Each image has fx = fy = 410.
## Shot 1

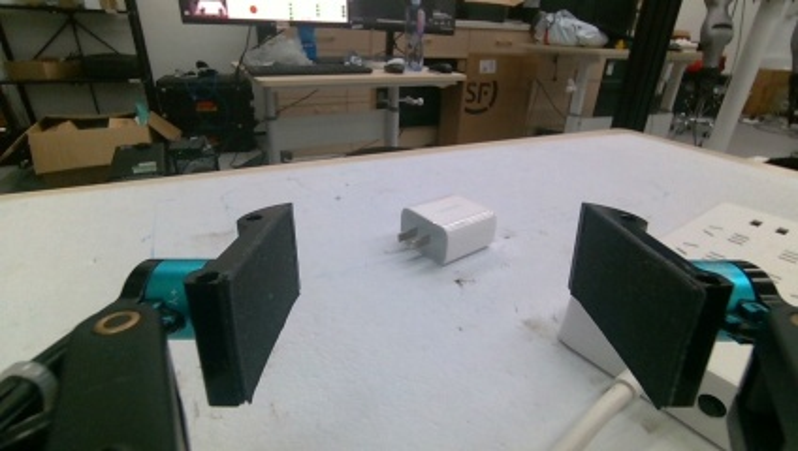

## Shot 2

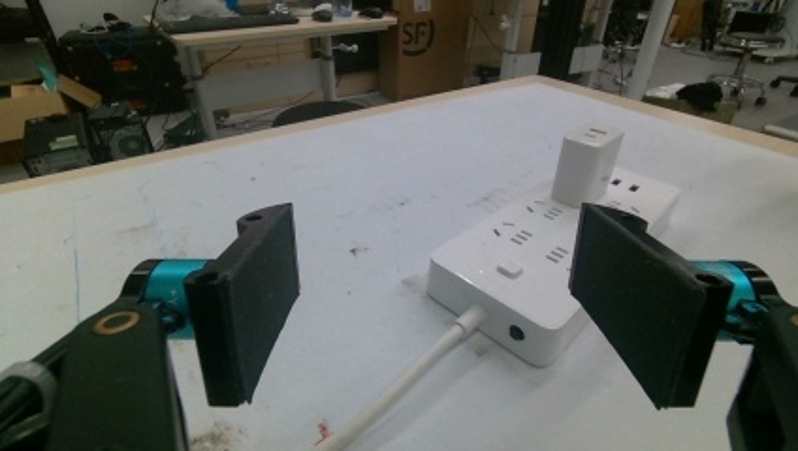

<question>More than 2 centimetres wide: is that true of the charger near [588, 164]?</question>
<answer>Yes</answer>
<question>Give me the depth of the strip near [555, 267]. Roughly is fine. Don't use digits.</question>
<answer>Twenty-four centimetres</answer>
